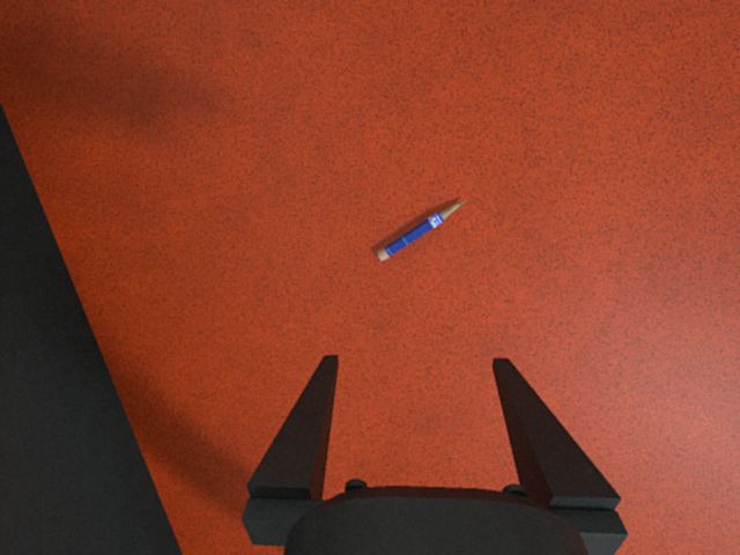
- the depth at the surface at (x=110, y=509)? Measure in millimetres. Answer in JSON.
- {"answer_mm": 512}
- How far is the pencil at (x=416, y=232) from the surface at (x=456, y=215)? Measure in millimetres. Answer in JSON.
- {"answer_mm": 41}
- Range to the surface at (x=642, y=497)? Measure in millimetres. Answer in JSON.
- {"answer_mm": 370}
